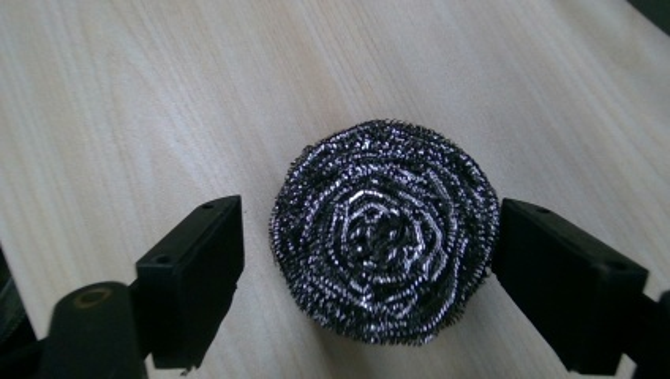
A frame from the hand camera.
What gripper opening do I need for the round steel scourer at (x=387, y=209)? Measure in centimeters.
5.8
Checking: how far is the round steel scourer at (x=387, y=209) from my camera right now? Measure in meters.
0.085
